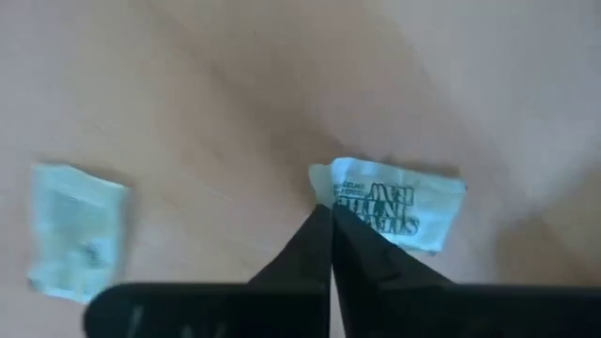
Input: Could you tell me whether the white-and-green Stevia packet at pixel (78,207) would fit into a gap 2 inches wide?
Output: Yes
